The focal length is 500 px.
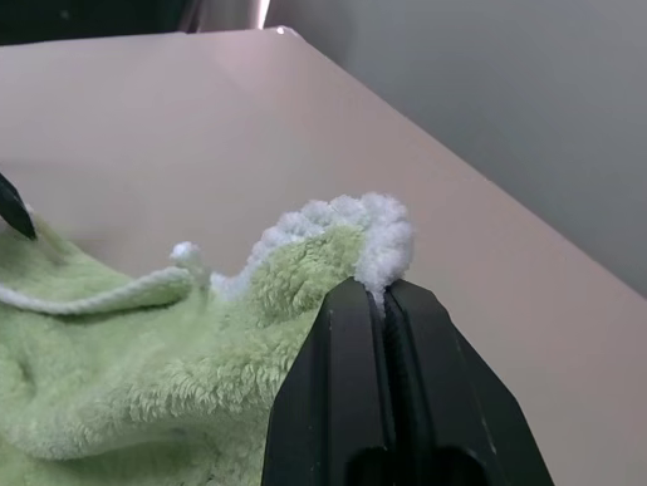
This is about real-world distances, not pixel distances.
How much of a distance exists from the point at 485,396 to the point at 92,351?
280 millimetres

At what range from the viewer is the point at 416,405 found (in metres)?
0.064

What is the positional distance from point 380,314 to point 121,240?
1.134 ft

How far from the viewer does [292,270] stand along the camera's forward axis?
0.114 m

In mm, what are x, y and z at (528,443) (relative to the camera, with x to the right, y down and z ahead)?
(26, 25, 61)

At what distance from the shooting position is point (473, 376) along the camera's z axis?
0.223 feet

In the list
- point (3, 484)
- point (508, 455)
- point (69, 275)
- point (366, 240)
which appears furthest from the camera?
point (69, 275)

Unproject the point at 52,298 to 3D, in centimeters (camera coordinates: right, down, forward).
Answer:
(-17.4, 3.5, 31.3)

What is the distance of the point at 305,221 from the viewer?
0.117 m

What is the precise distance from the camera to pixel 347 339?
0.236 feet

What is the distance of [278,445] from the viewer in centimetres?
6.2

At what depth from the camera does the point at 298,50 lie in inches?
30.63

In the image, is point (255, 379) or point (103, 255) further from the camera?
point (103, 255)

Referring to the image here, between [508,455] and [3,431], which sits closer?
[508,455]

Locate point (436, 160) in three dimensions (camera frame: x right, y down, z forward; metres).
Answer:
(0.140, -0.102, 0.610)

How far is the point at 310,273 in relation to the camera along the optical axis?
11.1 centimetres

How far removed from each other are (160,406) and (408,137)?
1.873 feet

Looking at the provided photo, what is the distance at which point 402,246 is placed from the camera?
97 mm

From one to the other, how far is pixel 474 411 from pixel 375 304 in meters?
0.028

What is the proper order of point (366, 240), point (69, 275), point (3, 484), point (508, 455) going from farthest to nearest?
point (69, 275) → point (3, 484) → point (366, 240) → point (508, 455)

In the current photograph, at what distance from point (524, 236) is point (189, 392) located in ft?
1.568

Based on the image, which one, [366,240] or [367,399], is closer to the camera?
[367,399]

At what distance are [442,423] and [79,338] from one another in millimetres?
290
